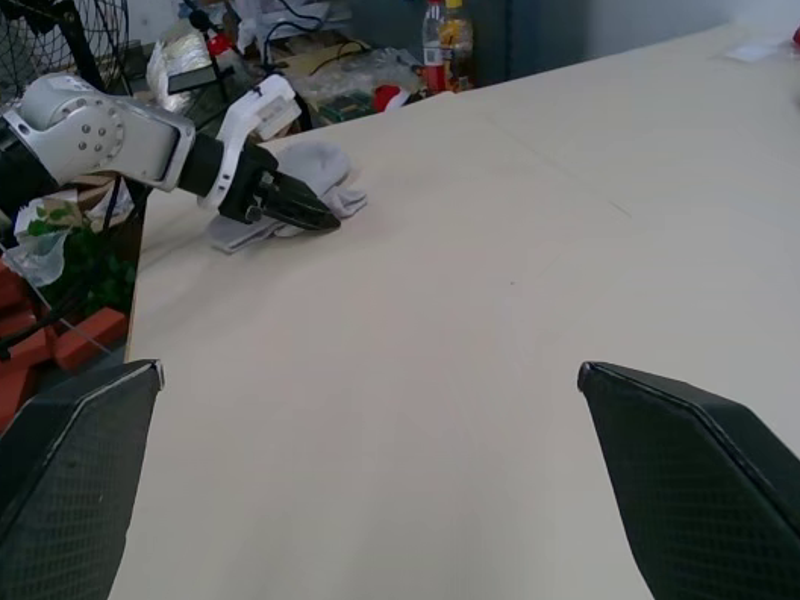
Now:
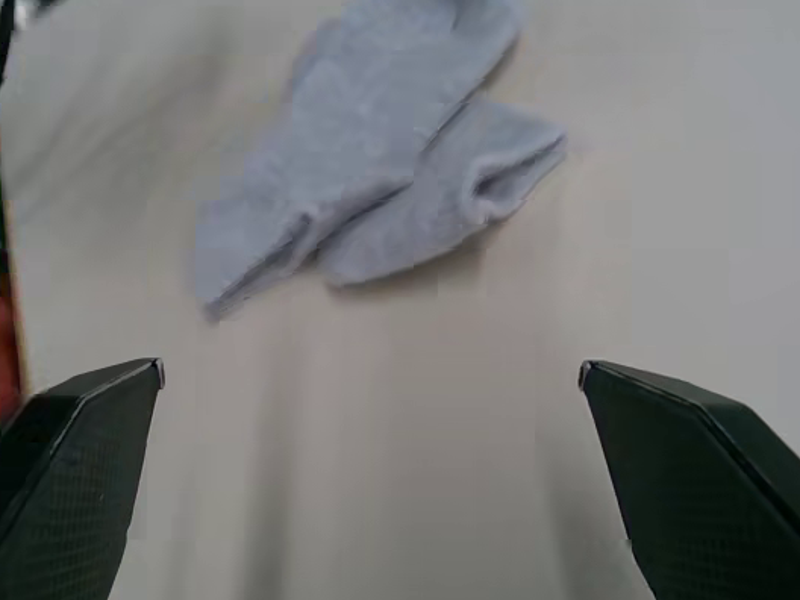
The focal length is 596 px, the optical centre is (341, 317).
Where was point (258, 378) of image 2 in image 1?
[319, 586]
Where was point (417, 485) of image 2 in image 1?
out of view
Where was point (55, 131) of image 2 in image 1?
[206, 285]
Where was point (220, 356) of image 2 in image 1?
[294, 554]
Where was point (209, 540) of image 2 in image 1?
out of view
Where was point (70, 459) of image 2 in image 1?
on the gripper
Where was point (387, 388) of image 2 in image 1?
out of view
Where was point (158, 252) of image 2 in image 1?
[265, 437]
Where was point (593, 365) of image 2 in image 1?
on the gripper
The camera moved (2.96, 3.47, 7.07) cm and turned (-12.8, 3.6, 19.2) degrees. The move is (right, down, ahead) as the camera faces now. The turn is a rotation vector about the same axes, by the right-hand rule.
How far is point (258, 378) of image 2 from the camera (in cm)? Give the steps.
Same point in image 1: (319, 586)
Lens distortion: small
Corrected for the turn = (319, 586) rotated by (12.8, -3.6, -19.2) degrees = (347, 439)
Parallax in x = 347 - 258 = 89 px
Pixels from centre = 347 - 341 = 6 px
Depth = (focal length * move right - pixels from centre * move ahead) / parallax = (596 * 2.96 - 6 * 7.07) / 89 = (1764.16 - 42.42) / 89 = 1721.74 / 89 = 19.3 cm
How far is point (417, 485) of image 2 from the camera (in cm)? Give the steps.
Same point in image 1: out of view, so can't triangulate
Depth by eye ~ 14.7 cm
